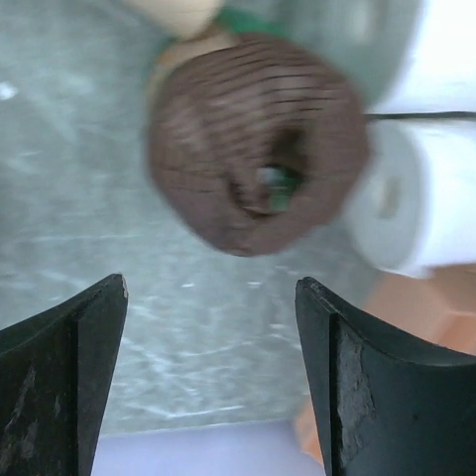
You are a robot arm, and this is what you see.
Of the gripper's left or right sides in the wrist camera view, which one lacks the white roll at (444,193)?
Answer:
left
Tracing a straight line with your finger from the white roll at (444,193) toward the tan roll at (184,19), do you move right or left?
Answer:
left
